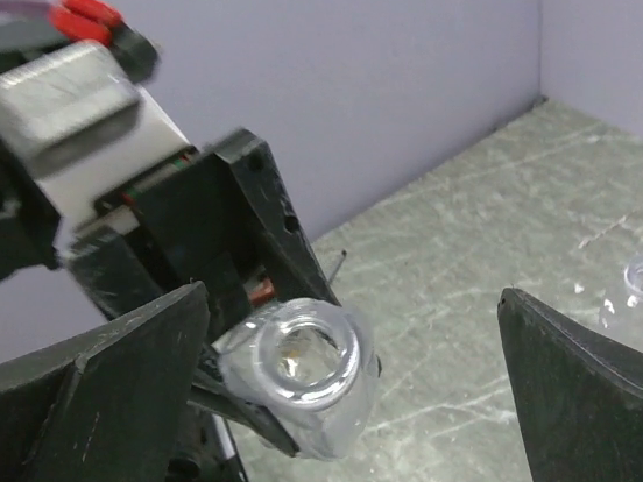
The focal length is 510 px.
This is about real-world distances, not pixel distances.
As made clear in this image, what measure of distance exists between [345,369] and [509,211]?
61.7 cm

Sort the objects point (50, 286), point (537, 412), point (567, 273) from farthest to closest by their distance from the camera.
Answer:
point (50, 286) → point (567, 273) → point (537, 412)

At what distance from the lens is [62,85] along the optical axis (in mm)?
173

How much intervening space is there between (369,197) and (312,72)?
23.1 cm

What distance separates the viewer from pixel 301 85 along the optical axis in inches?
26.81

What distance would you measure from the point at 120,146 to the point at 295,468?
0.451 metres

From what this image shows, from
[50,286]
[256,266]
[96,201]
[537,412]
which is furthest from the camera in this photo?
[50,286]

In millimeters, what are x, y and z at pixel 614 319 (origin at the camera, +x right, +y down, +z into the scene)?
(228, 61, 372)

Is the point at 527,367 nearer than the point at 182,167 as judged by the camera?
Yes

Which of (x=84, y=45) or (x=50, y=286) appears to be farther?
(x=50, y=286)

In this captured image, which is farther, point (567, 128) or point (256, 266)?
point (567, 128)

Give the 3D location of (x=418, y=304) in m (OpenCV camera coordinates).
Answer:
(0.126, 0.082, 0.642)

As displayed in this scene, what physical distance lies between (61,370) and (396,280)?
2.012 feet

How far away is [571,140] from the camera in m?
0.754

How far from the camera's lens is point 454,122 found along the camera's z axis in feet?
2.694

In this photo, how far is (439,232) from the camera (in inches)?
28.15

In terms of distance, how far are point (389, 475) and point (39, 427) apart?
490 millimetres

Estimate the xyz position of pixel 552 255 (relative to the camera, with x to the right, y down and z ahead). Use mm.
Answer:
(296, 19, 621)

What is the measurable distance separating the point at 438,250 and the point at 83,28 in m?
0.572

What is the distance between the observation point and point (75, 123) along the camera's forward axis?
173mm

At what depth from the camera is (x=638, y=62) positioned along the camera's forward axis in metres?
0.657

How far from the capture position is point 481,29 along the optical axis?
752 mm

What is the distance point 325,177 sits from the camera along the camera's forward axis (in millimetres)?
770
